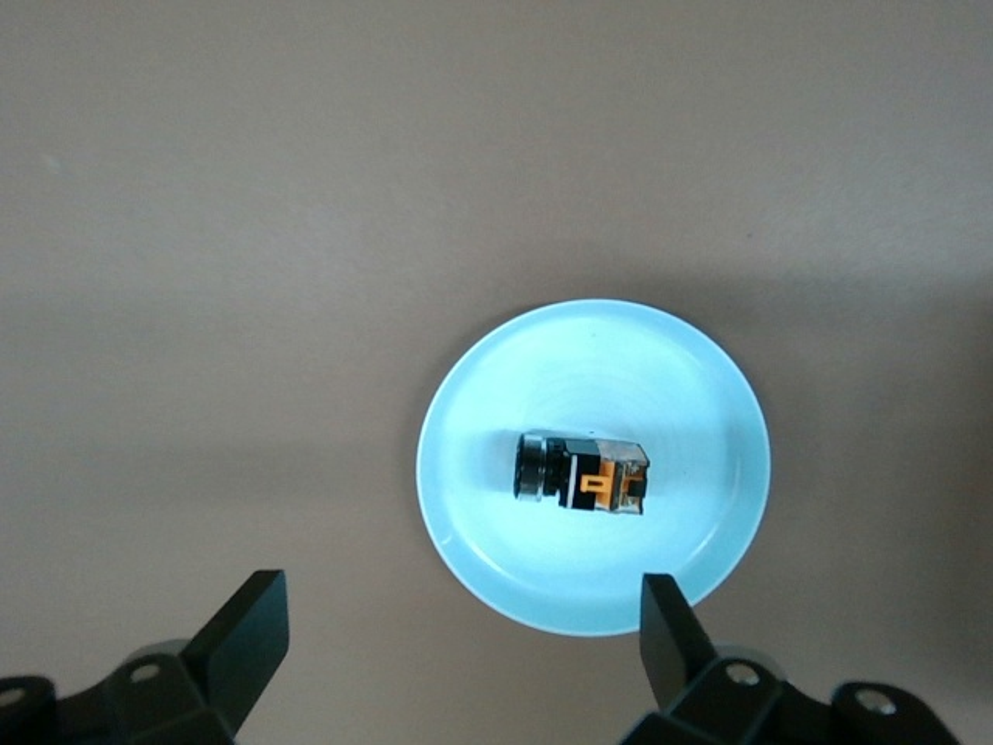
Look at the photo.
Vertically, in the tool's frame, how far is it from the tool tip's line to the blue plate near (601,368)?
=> 2.1 inches up.
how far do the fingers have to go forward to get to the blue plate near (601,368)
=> About 6.4 inches.
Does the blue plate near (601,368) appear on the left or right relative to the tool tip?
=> Right.
